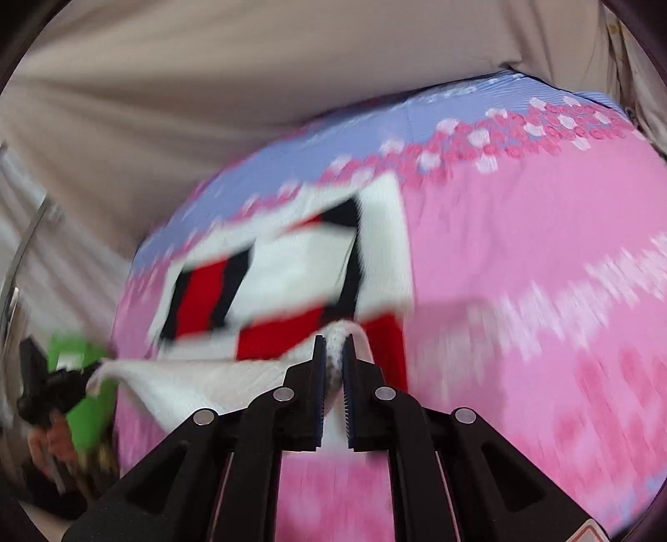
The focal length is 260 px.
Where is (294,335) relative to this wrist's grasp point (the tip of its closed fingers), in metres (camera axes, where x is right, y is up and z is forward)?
(-0.044, -0.024, 0.152)

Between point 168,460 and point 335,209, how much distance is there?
0.340 m

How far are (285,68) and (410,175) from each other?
0.286 m

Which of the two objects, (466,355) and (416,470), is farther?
(466,355)

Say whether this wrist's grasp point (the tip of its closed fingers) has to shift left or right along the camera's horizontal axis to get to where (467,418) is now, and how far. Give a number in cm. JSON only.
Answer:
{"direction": "right", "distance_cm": 4.0}

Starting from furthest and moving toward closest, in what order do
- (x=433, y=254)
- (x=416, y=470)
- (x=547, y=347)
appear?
(x=433, y=254) > (x=547, y=347) > (x=416, y=470)

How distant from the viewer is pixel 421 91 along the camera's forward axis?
397 mm

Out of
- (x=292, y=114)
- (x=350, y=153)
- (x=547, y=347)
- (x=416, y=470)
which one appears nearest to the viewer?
(x=416, y=470)

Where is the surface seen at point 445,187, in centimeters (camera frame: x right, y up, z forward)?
(13.9, 11.6, 28.3)

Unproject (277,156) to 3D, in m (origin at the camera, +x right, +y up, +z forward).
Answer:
(-0.130, 0.285, 0.529)

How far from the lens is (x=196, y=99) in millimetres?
373

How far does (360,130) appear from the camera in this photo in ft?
1.389

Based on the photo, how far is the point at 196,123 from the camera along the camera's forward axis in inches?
17.90

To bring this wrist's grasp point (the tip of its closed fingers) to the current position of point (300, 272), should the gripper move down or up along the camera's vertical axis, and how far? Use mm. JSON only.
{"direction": "up", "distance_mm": 47}

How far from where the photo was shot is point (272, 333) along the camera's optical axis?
0.974 feet

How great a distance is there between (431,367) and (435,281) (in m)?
0.085

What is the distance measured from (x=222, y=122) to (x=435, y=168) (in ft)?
1.564

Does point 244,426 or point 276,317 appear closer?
point 244,426

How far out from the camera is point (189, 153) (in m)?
0.554

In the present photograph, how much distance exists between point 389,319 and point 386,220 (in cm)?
12.4

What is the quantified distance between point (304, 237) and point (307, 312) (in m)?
0.114

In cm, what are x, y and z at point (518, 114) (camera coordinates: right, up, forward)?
(29.6, 26.9, 26.6)

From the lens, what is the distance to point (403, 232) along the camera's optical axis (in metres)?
0.284

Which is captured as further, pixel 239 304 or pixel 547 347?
pixel 239 304

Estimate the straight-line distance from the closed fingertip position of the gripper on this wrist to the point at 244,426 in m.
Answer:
0.072

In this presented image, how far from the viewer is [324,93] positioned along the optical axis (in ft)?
1.294

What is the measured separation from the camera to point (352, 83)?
0.364 m
